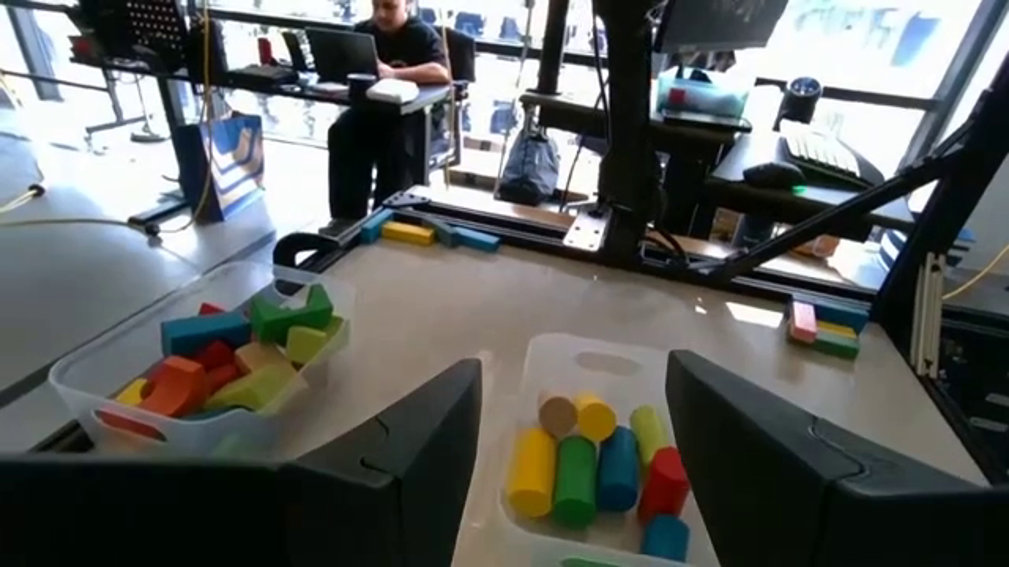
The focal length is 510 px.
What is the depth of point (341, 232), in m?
0.72
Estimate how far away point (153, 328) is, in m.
0.41
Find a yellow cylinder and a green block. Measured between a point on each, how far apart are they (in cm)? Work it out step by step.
Yellow cylinder: pixel (533, 457), depth ≈ 37.8 cm
Green block: pixel (271, 317), depth ≈ 41.5 cm
Gap in the image plane ≈ 23.5 cm
Depth gap = 41.5 - 37.8 = 3.7 cm
Total distance = sqrt(gap in the image plane^2 + depth gap^2) = sqrt(23.5^2 + 3.7^2) = 23.8 cm
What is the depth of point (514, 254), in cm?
74.7
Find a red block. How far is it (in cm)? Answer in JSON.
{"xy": [667, 487], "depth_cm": 33.9}
